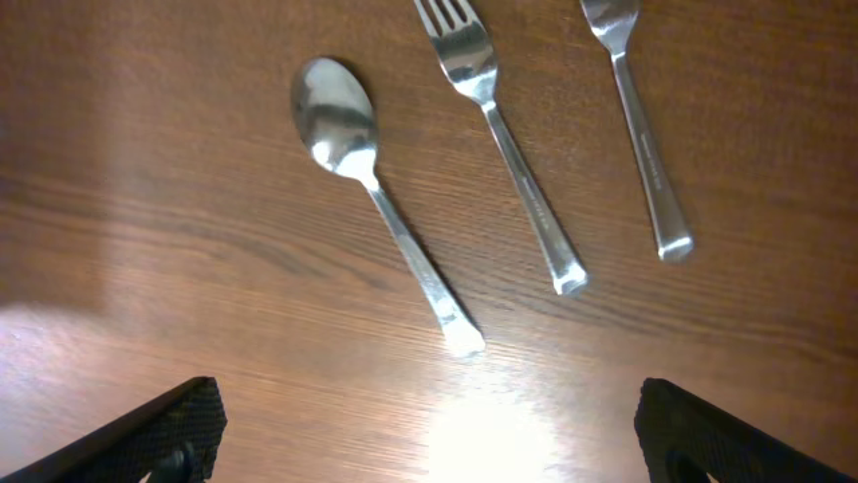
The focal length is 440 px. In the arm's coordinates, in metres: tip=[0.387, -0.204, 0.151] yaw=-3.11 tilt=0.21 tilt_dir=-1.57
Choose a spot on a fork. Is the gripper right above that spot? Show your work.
Fork: pixel (463, 46)
Going straight down, the gripper lands at: (424, 241)
Offset right in the image: about 0.019 m
Offset up in the image: about 0.104 m
Image right, in the arm's axes = (cos(yaw), sin(yaw)) = (cos(-3.11), sin(-3.11)) = (-1.000, -0.032)
Image up, in the arm's axes = (-sin(yaw), cos(yaw)) = (0.032, -1.000)
Move = offset right * image right + offset up * image up = 0.019 * (-1.000, -0.032) + 0.104 * (0.032, -1.000) = (-0.016, -0.105) m
Target = tip + move = (0.387, -0.204) + (-0.016, -0.105) = (0.371, -0.309) m
Length of the move = sqrt((-0.016)^2 + (-0.105)^2) = 0.106 m
Lined up (within 0.02 m)? 0.106 >= 0.02, so no
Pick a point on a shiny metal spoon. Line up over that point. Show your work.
Shiny metal spoon: pixel (331, 108)
Going straight down, the gripper lands at: (424, 241)
Offset right in the image: about -0.050 m
Offset up in the image: about 0.073 m
Image right, in the arm's axes = (cos(yaw), sin(yaw)) = (cos(-3.11), sin(-3.11)) = (-1.000, -0.032)
Image up, in the arm's axes = (-sin(yaw), cos(yaw)) = (0.032, -1.000)
Move = offset right * image right + offset up * image up = -0.050 * (-1.000, -0.032) + 0.073 * (0.032, -1.000) = (0.052, -0.071) m
Target = tip + move = (0.387, -0.204) + (0.052, -0.071) = (0.439, -0.275) m
Length of the move = sqrt(0.052^2 + (-0.071)^2) = 0.088 m
Already lined up (within 0.02 m)? 0.088 >= 0.02, so no
